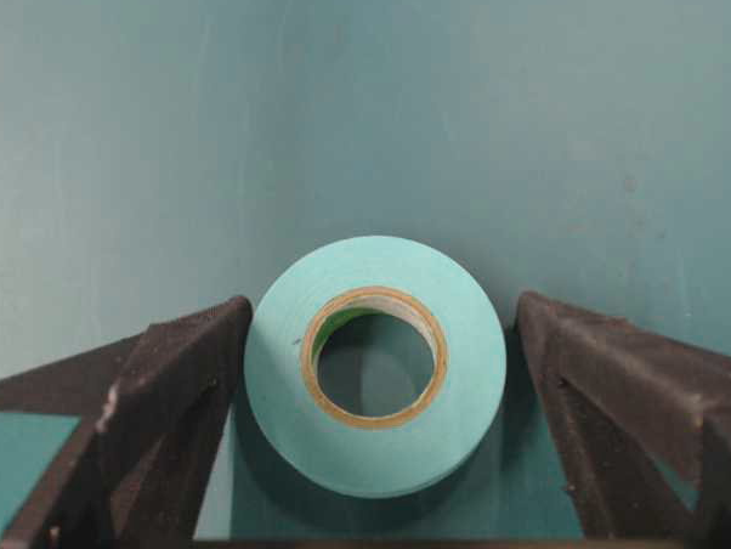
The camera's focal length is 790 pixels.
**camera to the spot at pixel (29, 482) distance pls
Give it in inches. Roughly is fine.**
The spot at pixel (29, 482) sits about 3 inches away.

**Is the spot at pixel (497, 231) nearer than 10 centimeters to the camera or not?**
No.

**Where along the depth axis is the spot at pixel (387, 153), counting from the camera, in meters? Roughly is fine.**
Close to 0.19 meters.

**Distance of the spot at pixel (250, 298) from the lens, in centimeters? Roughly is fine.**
About 18 centimeters from the camera.

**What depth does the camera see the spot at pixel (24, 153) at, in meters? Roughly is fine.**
The camera is 0.19 meters from the spot at pixel (24, 153).

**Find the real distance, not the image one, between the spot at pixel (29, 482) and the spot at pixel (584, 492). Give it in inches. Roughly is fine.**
4 inches or so.

